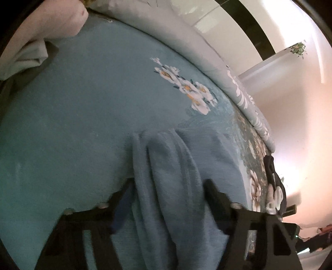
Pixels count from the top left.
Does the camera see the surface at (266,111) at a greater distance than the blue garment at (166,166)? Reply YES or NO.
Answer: YES.
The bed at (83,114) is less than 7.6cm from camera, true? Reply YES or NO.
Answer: NO.
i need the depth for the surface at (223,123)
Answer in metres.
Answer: I'd estimate 0.336m.
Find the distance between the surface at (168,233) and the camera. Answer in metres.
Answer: It's 0.101m away.
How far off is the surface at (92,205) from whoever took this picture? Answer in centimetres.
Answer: It's 9.1cm away.
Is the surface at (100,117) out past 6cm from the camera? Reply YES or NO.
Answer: YES.
